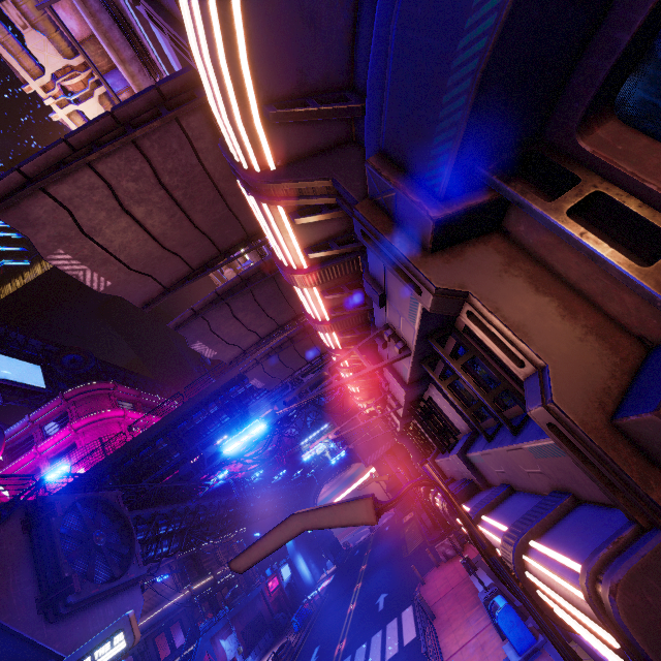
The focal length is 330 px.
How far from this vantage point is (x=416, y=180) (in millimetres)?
2275

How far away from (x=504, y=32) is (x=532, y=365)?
1761 mm

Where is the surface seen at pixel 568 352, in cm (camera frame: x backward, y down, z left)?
(-205, 14, -148)

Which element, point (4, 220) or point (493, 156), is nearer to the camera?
point (493, 156)

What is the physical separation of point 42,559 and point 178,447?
15466 millimetres

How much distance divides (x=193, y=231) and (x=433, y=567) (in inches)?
929

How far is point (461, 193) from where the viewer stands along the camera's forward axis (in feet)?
7.16

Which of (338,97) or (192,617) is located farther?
(192,617)

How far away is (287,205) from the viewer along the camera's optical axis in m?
3.44

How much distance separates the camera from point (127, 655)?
9.87m

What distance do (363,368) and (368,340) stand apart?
4348mm

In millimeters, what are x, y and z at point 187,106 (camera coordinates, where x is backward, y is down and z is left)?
(-5457, -3692, 2362)

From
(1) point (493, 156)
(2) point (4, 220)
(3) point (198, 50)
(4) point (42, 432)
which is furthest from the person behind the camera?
(4) point (42, 432)

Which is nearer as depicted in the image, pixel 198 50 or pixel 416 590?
pixel 198 50

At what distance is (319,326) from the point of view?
652 centimetres

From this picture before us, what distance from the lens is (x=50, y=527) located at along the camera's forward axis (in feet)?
41.6

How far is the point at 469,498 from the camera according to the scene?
20.7 feet

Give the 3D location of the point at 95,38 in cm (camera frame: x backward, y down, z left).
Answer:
(-931, -822, 662)

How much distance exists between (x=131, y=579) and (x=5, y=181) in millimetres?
16497

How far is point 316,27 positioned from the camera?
2.38 m

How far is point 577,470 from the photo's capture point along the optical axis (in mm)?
2836

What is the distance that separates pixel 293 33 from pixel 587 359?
2972 millimetres

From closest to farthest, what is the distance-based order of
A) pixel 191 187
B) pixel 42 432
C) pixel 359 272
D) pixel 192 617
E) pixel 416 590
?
pixel 359 272 < pixel 191 187 < pixel 416 590 < pixel 192 617 < pixel 42 432
